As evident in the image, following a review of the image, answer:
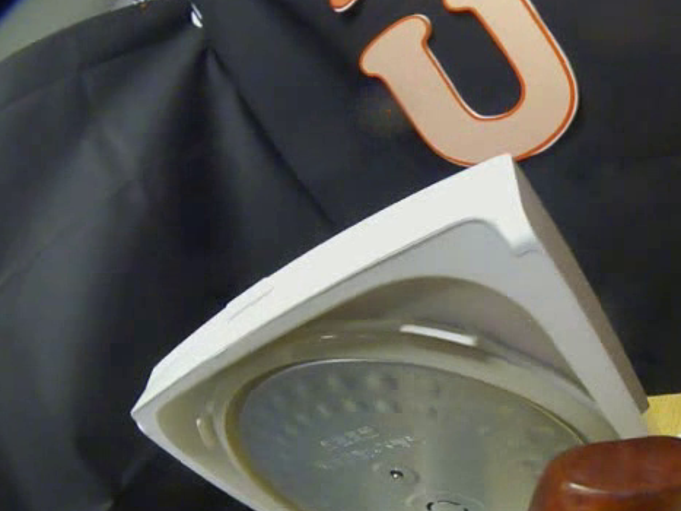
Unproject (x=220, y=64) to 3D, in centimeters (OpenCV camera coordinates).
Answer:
(-32.1, -47.7, 96.4)

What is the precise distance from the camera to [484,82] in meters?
0.579

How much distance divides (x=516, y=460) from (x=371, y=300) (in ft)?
0.315

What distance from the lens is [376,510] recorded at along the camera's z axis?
8.52 inches

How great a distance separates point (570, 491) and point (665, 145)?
532 mm

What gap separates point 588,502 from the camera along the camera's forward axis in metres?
0.059

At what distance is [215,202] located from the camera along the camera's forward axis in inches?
36.52

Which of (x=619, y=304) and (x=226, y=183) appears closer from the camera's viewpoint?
(x=619, y=304)

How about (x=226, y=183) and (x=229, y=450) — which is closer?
(x=229, y=450)

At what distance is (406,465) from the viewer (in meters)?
0.185

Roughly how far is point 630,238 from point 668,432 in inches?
11.58

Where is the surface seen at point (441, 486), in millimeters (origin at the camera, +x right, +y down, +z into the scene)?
(38, 118, 187)

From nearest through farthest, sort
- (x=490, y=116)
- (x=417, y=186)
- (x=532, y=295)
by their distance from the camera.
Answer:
(x=532, y=295) < (x=490, y=116) < (x=417, y=186)

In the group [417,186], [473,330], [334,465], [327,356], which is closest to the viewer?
[473,330]

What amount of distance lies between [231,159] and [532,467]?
0.916 meters

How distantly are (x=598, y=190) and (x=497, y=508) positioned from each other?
49.0 centimetres

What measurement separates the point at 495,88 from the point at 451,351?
54.3cm

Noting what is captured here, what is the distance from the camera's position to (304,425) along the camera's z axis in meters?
0.191

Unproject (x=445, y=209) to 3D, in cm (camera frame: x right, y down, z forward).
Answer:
(2.6, -1.3, 11.8)

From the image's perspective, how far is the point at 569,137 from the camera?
52.9 cm

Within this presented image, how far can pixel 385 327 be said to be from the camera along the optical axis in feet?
0.475

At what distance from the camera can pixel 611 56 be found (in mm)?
438

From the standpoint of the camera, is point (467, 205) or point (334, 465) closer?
point (467, 205)
